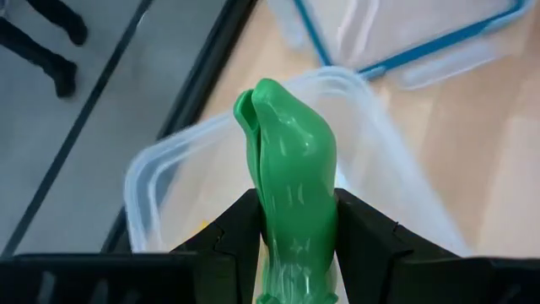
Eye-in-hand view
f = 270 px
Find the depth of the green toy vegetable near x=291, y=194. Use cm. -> Roughly 8.1 cm
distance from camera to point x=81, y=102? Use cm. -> Roughly 144.7 cm
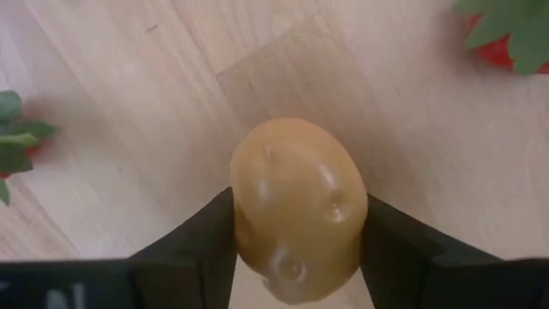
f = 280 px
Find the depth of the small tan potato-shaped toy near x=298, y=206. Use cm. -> Roughly 7.9 cm
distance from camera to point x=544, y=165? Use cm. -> Roughly 10.3 cm
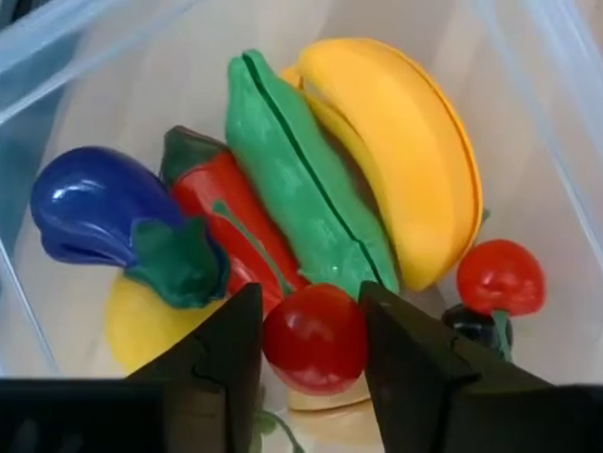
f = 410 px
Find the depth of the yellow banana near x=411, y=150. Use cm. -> Roughly 12.4 cm
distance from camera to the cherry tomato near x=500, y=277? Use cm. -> Roughly 12.6 cm
